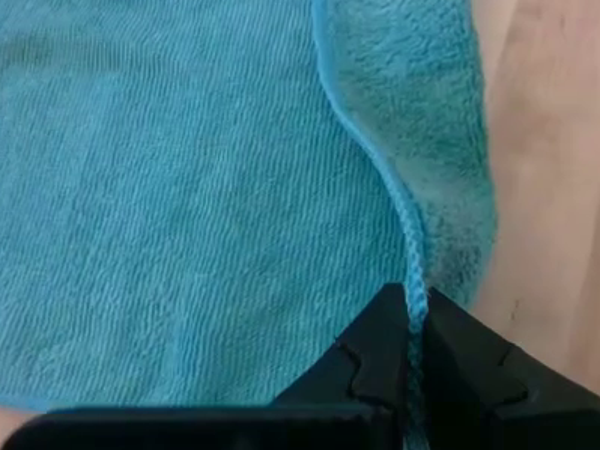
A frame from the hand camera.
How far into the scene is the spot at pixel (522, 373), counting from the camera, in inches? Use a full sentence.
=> The spot at pixel (522, 373) is at a depth of 2.5 in.
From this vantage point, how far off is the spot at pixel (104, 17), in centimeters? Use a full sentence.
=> The distance between the lens and the spot at pixel (104, 17) is 20.9 cm.
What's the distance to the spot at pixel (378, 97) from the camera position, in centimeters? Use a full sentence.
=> The spot at pixel (378, 97) is at a depth of 16.4 cm.
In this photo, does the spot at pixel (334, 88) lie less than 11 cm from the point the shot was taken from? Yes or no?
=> no
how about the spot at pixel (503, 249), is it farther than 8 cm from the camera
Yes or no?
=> yes
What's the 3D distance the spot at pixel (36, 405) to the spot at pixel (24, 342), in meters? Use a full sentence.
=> The spot at pixel (36, 405) and the spot at pixel (24, 342) sit about 0.022 m from each other.
